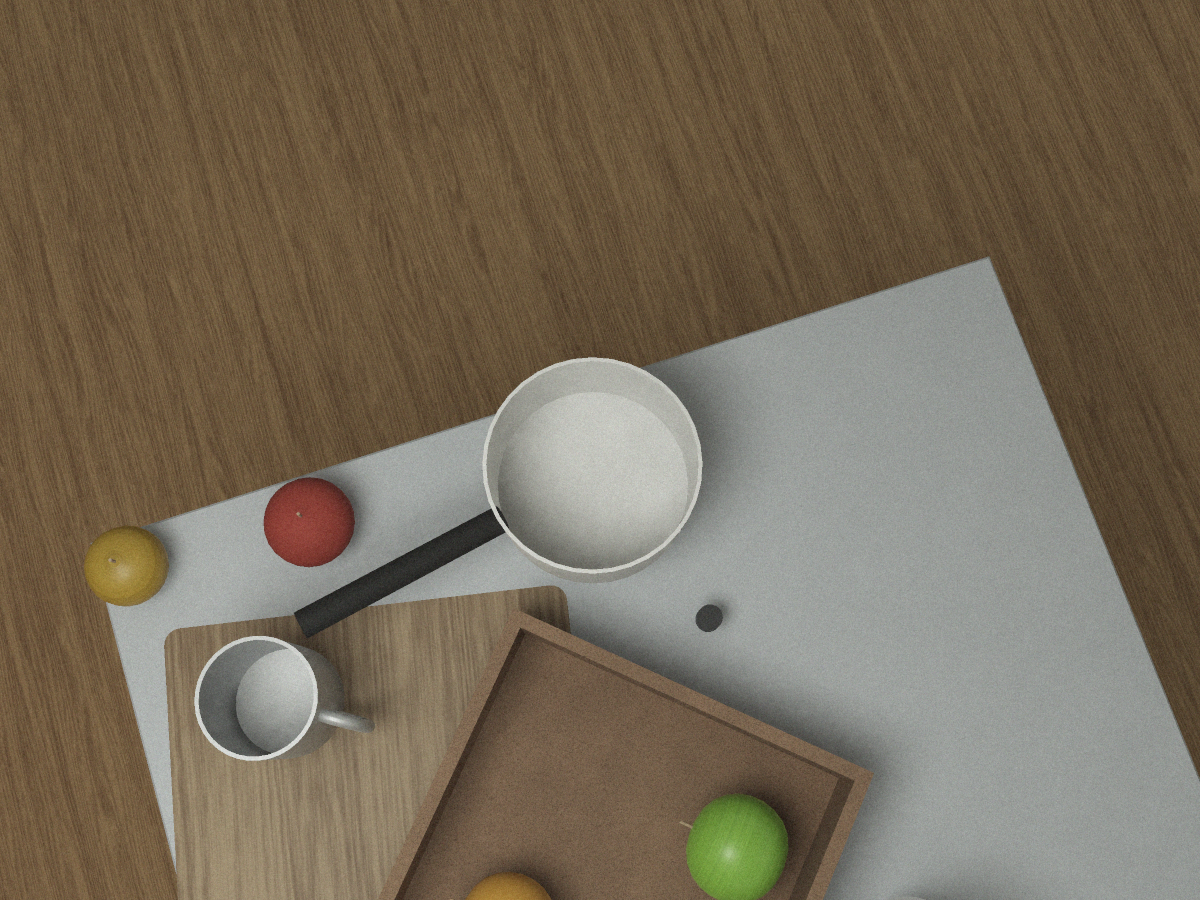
- between the cap at <709, 618> and point <638, 32> which is further from camera
- Point <638, 32>
- Range to the pot at <564, 484>? Use m. Round it.
- 1.2 meters
- Quick one: the mug at <271, 700> nearer the lens than point <903, 85>?
- Yes
- Let me know the depth of point <443, 858>. Use m. Round it.
- 1.1 meters
- Guess how far point <58, 143> is from the lens. Use m. Round it.
- 2.1 meters
